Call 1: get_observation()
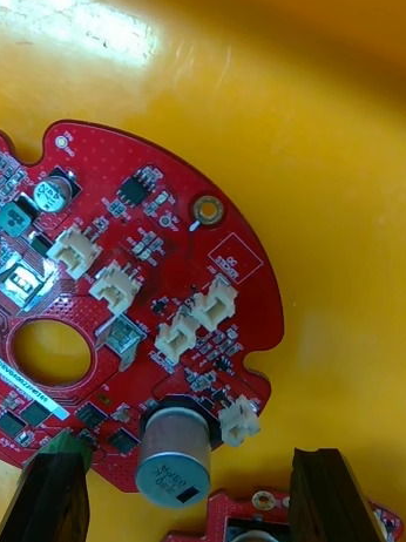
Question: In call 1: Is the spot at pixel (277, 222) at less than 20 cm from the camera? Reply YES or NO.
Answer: YES

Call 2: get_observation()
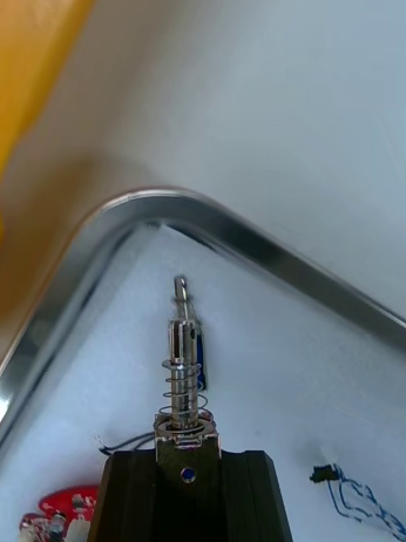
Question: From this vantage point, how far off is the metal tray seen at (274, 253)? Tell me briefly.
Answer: Maybe 17.3 cm.

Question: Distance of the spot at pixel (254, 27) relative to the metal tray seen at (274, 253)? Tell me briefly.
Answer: Around 8.8 cm, point to point.

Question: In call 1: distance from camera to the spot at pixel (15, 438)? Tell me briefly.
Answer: Depth: 11.7 cm.

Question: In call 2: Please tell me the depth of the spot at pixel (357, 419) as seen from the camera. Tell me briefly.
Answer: Approximately 23.2 cm.

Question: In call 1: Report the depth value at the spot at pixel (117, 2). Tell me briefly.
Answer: Depth: 9.1 cm.

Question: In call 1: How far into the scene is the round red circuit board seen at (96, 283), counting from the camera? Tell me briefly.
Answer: I'd say 10.3 cm.

